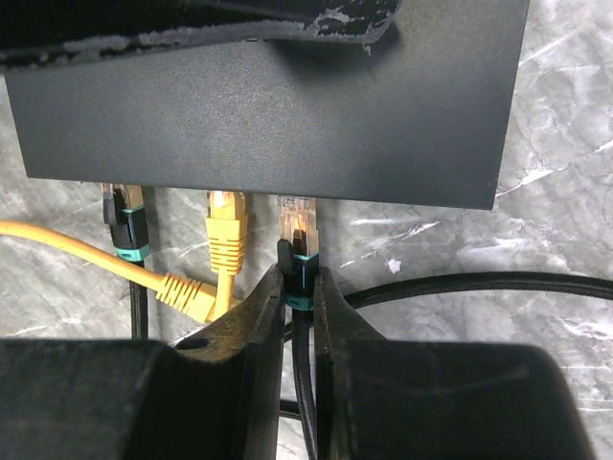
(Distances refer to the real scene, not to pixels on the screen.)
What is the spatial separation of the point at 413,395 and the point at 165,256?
15.2 cm

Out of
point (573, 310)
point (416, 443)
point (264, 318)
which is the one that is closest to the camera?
point (416, 443)

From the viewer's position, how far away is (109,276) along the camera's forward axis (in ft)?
0.571

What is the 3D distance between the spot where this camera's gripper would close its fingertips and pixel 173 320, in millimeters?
69

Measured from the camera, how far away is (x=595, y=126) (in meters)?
0.116

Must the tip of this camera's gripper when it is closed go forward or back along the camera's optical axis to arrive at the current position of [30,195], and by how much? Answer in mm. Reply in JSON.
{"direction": "forward", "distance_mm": 20}

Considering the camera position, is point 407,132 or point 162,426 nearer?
point 162,426

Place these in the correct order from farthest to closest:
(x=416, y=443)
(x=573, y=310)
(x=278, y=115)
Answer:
1. (x=573, y=310)
2. (x=278, y=115)
3. (x=416, y=443)

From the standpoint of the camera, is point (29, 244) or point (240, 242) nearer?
point (240, 242)

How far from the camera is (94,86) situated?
4.69 inches

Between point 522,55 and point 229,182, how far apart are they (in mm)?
99

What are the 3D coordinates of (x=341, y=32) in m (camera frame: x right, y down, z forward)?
(0.005, -0.038, 0.073)

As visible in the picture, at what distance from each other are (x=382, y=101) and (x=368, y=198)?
2.8 cm

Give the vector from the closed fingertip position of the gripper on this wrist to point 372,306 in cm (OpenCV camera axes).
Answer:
(2.9, 1.3, 0.2)

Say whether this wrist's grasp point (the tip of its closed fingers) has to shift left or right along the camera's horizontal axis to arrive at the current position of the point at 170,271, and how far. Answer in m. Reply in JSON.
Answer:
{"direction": "left", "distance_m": 0.057}

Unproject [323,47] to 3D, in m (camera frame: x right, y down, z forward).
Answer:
(0.003, -0.049, 0.102)

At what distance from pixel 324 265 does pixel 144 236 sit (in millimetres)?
73

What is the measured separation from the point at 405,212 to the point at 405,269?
0.075 feet

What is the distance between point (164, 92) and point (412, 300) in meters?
0.114

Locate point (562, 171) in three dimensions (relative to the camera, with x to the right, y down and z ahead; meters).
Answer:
(0.082, -0.019, 0.122)

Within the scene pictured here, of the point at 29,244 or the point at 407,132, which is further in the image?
the point at 29,244

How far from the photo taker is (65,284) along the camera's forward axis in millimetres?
181

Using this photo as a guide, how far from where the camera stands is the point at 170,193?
154 millimetres

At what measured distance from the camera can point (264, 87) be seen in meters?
0.109

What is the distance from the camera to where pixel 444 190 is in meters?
0.108

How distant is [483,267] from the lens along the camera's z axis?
0.137m

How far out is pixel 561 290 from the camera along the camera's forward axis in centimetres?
13.2
